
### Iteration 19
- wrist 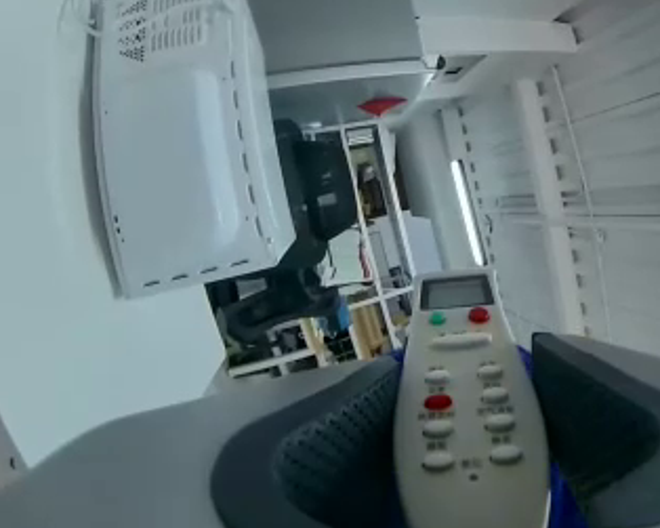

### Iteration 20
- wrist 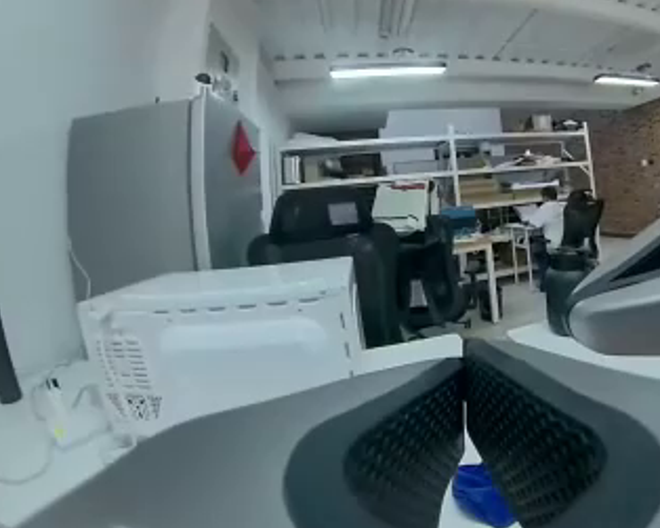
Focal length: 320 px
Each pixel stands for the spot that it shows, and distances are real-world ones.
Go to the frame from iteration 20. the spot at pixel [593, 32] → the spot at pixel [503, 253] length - 2.90 m
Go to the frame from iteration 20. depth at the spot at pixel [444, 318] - 1.77 m
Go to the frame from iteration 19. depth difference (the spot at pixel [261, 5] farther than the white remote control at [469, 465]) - 0.74 m
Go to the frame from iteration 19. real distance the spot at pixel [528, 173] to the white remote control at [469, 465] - 2.92 m
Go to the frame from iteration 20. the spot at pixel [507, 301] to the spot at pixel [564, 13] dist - 2.93 m
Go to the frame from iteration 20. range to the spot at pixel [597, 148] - 3.68 m
